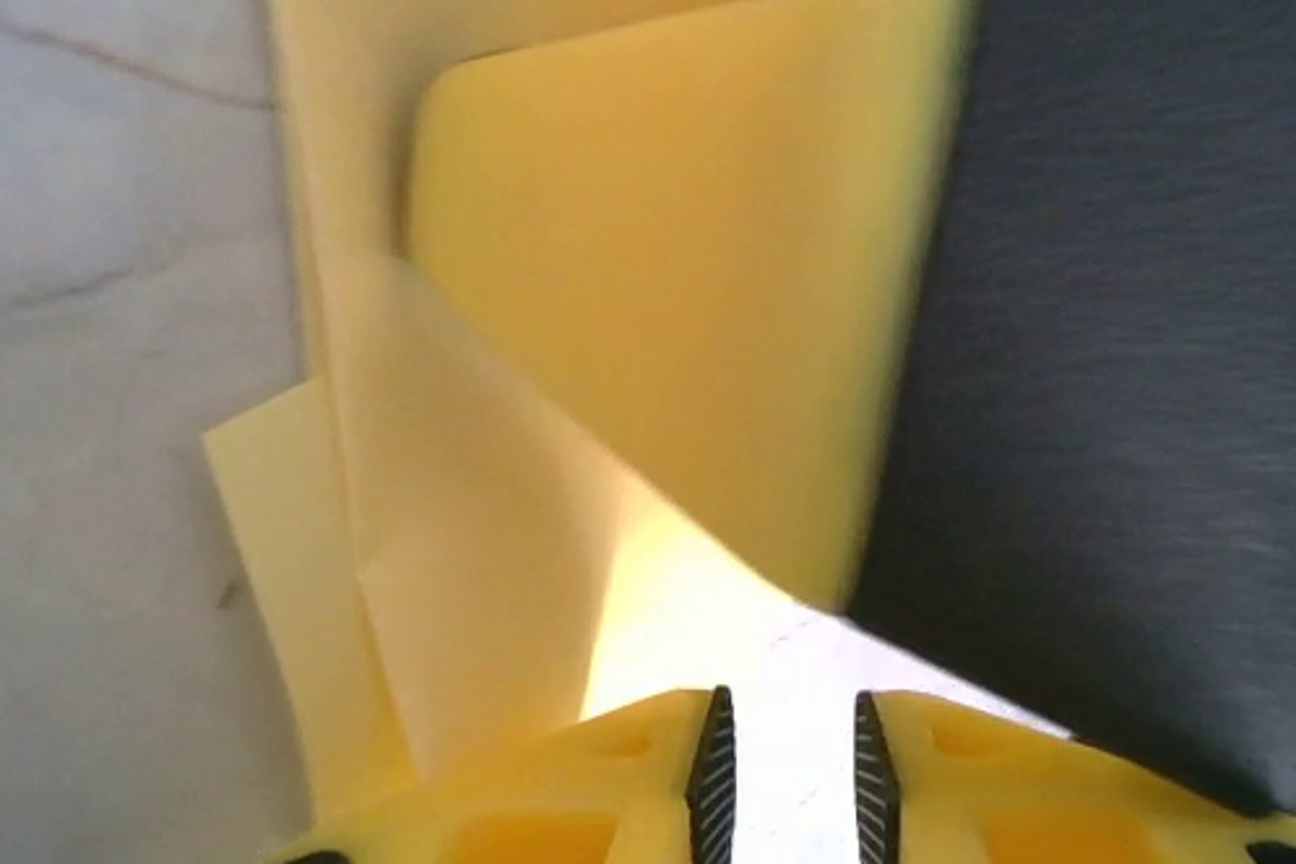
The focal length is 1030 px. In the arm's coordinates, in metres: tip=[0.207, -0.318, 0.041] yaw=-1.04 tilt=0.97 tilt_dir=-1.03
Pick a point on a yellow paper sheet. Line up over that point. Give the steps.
Yellow paper sheet: pixel (513, 558)
Spot straight below the gripper: (590, 637)
Error right in the image: about -0.008 m
Error up in the image: about 0.015 m
Image right, in the arm's axes = (cos(yaw), sin(yaw)) = (cos(-1.04), sin(-1.04)) = (0.506, -0.862)
Image up, in the arm's axes = (-sin(yaw), cos(yaw)) = (0.862, 0.506)
Move = error right * image right + error up * image up = -0.008 * (0.506, -0.862) + 0.015 * (0.862, 0.506) = (0.009, 0.014) m
New position = tip + move = (0.207, -0.318) + (0.009, 0.014) = (0.216, -0.304) m
Distance to move = sqrt(0.009^2 + 0.014^2) = 0.017 m
Lined up before moving (within 0.02 m)? 0.017 < 0.02, so yes
